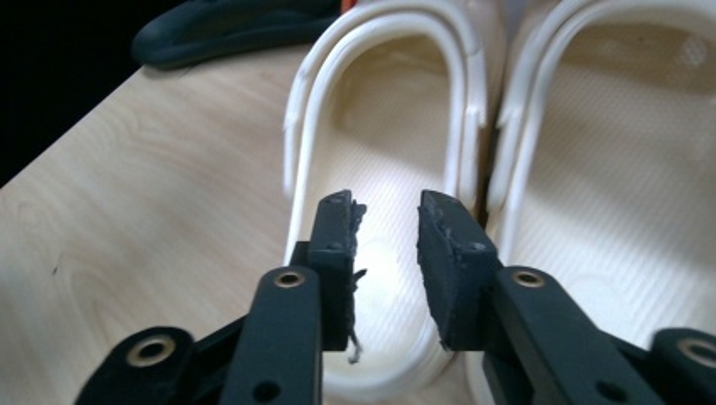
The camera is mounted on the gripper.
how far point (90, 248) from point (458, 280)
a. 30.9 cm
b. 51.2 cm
a

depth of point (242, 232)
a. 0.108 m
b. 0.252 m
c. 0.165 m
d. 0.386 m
b

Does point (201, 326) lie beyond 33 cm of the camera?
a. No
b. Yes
a

